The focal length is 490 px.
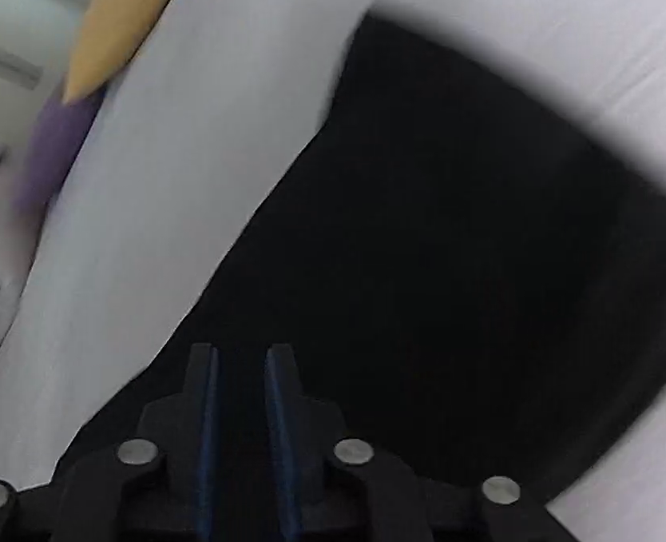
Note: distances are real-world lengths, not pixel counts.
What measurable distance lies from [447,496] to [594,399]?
7.7 centimetres

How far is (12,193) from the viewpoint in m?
1.027

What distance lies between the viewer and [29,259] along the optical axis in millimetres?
967

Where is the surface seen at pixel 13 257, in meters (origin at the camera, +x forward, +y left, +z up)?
(0.938, 0.711, 0.020)

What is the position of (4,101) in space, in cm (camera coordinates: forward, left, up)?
(194.4, 161.7, 83.8)

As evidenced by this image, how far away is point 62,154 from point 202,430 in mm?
1000

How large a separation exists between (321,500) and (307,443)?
0.012m

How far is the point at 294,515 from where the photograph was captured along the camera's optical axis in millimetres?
72

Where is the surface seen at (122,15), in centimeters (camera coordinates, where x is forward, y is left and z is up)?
(70.9, 35.0, 44.3)

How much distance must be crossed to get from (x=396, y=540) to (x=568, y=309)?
10.5 centimetres

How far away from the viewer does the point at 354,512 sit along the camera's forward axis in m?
0.073

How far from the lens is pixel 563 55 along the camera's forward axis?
0.581ft

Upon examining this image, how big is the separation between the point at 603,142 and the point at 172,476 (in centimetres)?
17.0

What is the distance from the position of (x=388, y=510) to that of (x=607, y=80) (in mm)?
171

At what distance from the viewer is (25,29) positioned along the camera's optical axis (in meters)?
1.812

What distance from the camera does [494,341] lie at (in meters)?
0.158

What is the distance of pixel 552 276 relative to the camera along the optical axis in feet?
0.497

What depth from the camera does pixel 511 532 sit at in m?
0.065
